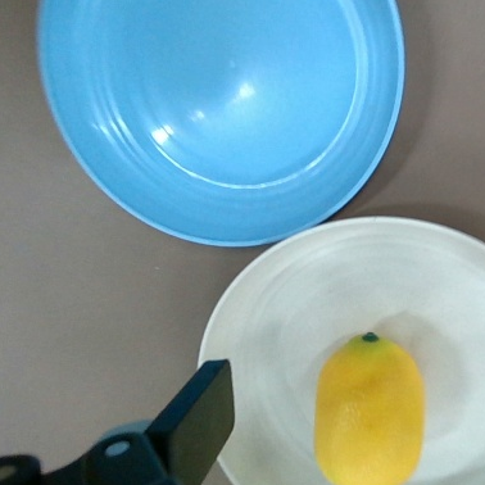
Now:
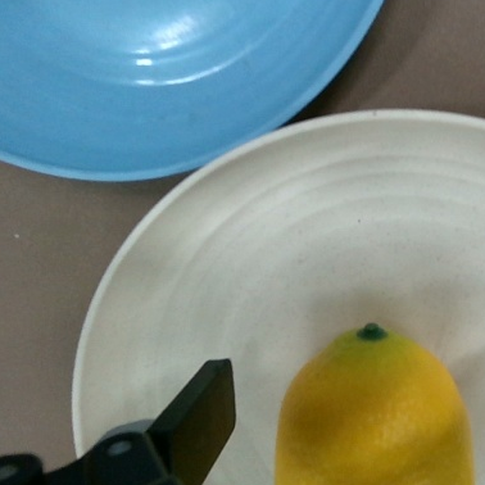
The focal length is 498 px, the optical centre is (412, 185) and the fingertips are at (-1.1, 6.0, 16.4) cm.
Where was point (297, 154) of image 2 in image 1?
[330, 234]
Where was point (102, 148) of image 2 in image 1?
[217, 226]
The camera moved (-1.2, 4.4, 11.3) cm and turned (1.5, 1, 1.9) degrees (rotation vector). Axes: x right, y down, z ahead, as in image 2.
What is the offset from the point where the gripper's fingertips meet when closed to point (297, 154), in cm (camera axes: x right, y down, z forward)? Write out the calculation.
Same point in image 1: (330, 234)
Lens distortion: small
Without the rotation = (330, 234) rotated by (-1.5, -1, -1.9) degrees = (323, 250)
Shift in y = 250 − 154 = 96 px
Pixels from centre = 250 − 185 = 65 px
Depth = (focal length × move down − pixels from centre × move ahead) ÷ shift = (498 × 4.4 − 65 × 11.3) ÷ 96 = (2191.2 − 734.5) ÷ 96 = 1456.7 ÷ 96 = 15.2 cm
Right of the camera = (x − centre x) × depth ÷ focal length = (297 − 412) × 15.2 ÷ 498 = -3.5 cm
Down from the camera = (y − centre y) × depth ÷ focal length = (154 − 185) × 15.2 ÷ 498 = -0.9 cm
Offset = (right, down, depth) − fingertips = (-3.5, -0.9, 15.2) − (-1.1, 6.0, 16.4) = (-2.4, -6.9, -1.2) cm
Would the fingertips close on that exact spot? no
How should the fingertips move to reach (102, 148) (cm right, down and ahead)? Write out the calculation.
Same point in image 1: (217, 226)
Lens distortion: small
Without the rotation = (217, 226) rotated by (-1.5, -1, -1.9) degrees = (208, 246)
Shift in x = 208 − 102 = 106 px
Pixels from centre = 208 − 412 = -204 px
Depth = (focal length × move right − pixels from centre × move ahead) ÷ shift = (498 × (-1.2) − (-204) × 11.3) ÷ 106 = (-597.6 − (-2305.2)) ÷ 106 = 1707.6 ÷ 106 = 16.1 cm
Right of the camera ≈ -10.2 cm
Down from the camera ≈ -1.2 cm
Offset = (right, down, depth) − fingertips = (-10.2, -1.2, 16.1) − (-1.1, 6.0, 16.4) = (-9.1, -7.2, -0.3) cm
Would the fingertips close on that exact spot? no
